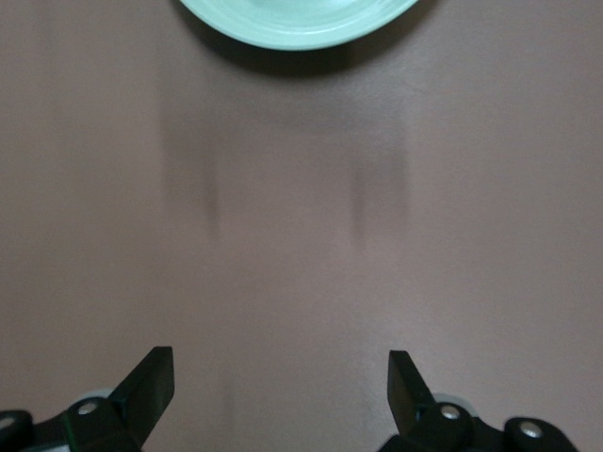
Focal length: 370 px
(1) Could you work out the distance between the point at [440, 217] and the point at [239, 71]?
A) 161 mm
B) 330 mm
Solution: A) 161 mm
(2) need distance the point at [183, 131] to the point at [239, 264]
A) 264 mm
B) 432 mm
C) 98 mm
D) 161 mm
Solution: C) 98 mm
(3) camera to the point at [183, 131] distance pls
A) 149 mm
B) 248 mm
Solution: B) 248 mm
(4) Tell me the distance between the camera and the point at [239, 71].
A) 239 mm
B) 458 mm
Solution: A) 239 mm
(5) Is the camera more than 600 mm away from the point at [381, 271]?
A) No
B) Yes
Solution: A) No
